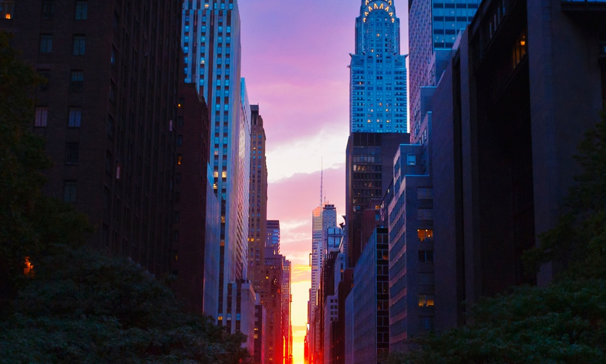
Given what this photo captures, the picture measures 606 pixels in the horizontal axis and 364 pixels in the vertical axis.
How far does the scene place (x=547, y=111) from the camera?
53217 millimetres

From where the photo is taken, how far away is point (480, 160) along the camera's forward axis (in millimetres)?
72123

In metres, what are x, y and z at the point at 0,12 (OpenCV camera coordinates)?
(-24.59, -13.76, 66.14)

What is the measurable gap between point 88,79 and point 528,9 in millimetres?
34148

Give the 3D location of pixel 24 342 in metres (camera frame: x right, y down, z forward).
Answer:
(-8.27, 4.76, 24.38)

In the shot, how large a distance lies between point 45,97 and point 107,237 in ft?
40.3

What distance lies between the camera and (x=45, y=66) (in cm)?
6527

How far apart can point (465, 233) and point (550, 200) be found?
990 inches

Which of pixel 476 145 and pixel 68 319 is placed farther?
pixel 476 145

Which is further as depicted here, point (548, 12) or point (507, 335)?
point (548, 12)

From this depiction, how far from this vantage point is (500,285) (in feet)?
231

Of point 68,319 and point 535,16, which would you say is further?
point 535,16

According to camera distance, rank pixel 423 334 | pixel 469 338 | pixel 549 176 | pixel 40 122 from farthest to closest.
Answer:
pixel 40 122
pixel 549 176
pixel 423 334
pixel 469 338

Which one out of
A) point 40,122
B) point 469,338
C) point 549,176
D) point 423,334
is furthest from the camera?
point 40,122

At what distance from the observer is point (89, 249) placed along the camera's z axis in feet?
139

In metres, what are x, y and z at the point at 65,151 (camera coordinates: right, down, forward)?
(-18.50, -2.38, 63.65)

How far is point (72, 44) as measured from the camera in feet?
216

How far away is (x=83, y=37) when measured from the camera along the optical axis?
65891 mm

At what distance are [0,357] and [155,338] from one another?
7227 mm

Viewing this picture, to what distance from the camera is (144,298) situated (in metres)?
34.9

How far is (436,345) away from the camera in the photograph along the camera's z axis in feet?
88.8

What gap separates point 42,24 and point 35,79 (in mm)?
36024

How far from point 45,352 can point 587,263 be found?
24679 mm
